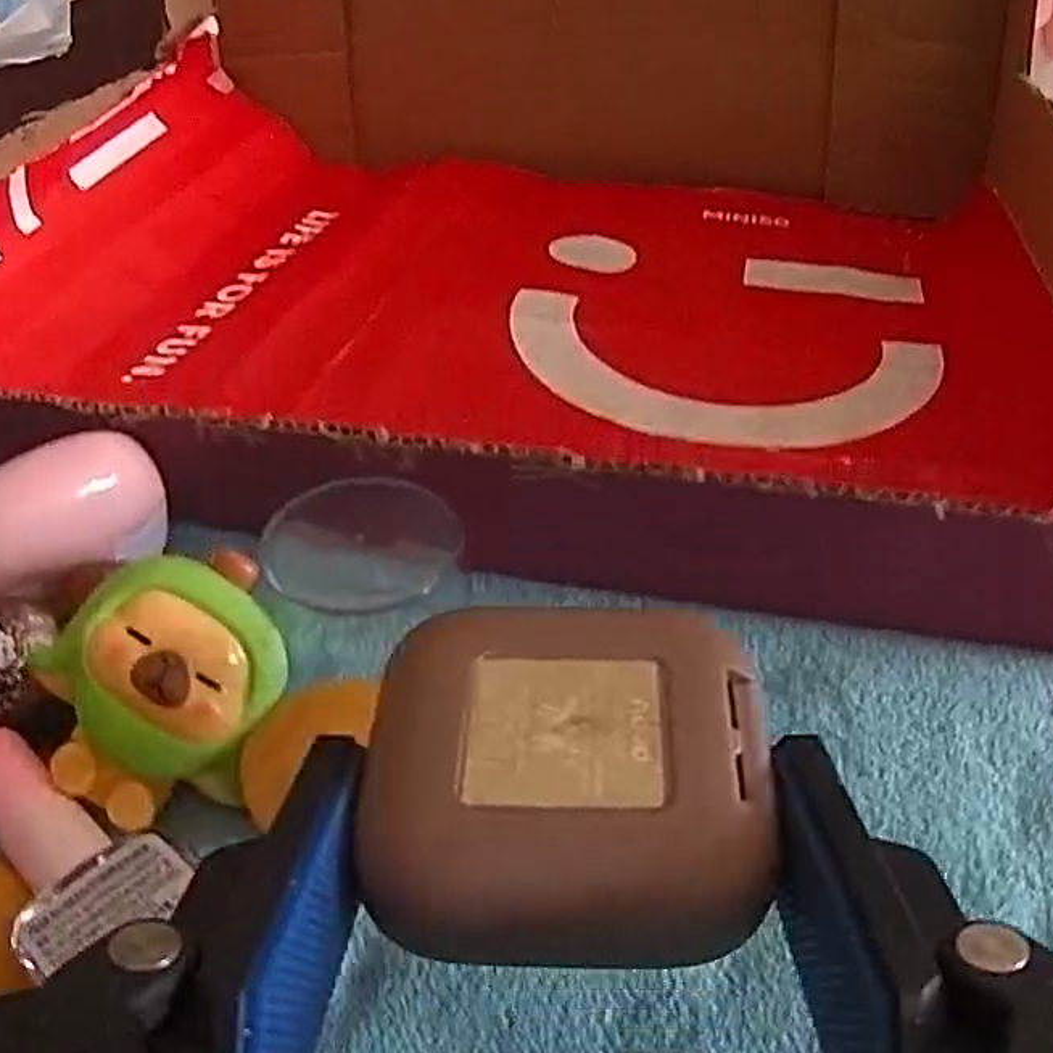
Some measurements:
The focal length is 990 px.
- the brown rounded case aperture needed (centimeters): 4.6
- the brown rounded case distance to camera (centimeters): 10.6
